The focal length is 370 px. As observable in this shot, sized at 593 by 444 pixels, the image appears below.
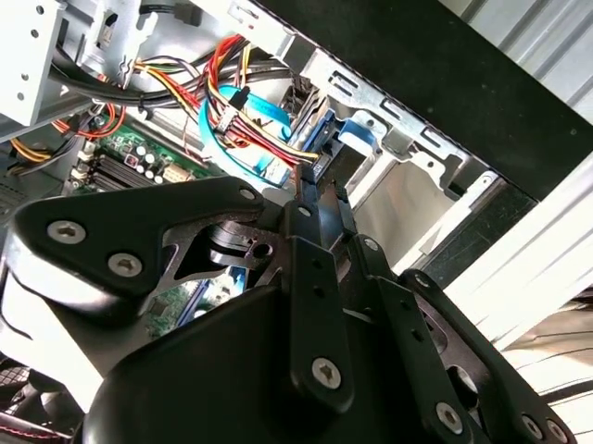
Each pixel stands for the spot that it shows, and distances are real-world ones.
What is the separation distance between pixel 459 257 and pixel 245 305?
0.137 meters

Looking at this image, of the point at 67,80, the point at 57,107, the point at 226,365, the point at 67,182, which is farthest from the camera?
the point at 67,182

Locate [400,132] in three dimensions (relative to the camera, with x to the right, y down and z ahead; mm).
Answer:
(50, -42, 175)

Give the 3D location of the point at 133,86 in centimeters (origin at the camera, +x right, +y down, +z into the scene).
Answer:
(-14.0, -11.7, 31.6)

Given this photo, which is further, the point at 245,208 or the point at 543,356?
the point at 543,356

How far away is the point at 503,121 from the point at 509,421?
115 mm

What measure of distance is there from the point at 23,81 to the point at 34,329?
0.143m

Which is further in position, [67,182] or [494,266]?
[494,266]

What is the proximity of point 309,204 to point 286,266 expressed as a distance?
40 mm

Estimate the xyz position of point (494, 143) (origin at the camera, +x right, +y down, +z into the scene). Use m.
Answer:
(0.083, -0.032, 0.152)

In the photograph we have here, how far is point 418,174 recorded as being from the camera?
27.4 centimetres

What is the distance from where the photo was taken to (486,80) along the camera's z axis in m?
0.141

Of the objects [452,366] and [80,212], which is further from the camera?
[452,366]

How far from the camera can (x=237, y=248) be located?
0.110m

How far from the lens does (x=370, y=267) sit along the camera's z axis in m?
0.116

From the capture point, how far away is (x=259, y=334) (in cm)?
7.5

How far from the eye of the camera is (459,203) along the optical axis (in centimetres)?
17.4

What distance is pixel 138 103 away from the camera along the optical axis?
0.269m

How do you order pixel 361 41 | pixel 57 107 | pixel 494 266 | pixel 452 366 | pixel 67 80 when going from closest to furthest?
pixel 452 366 → pixel 361 41 → pixel 67 80 → pixel 57 107 → pixel 494 266

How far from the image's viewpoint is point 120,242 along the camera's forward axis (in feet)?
0.241

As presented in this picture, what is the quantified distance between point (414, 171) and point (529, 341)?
0.292 meters

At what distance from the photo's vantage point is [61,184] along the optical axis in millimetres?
361

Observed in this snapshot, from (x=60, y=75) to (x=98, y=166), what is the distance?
13.1 cm
